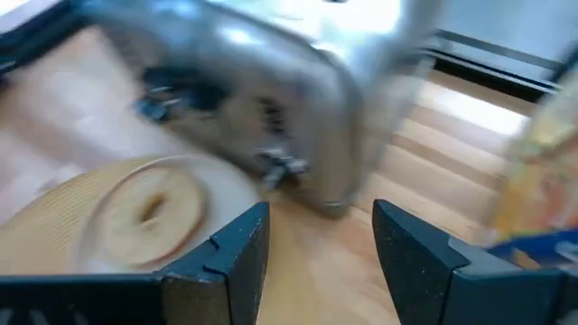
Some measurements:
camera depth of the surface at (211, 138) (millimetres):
315
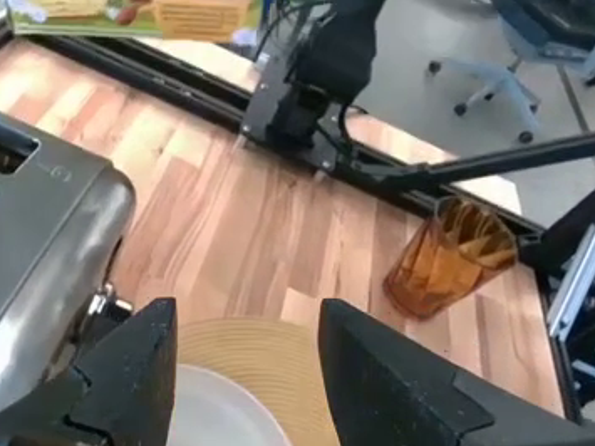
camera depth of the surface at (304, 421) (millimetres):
458
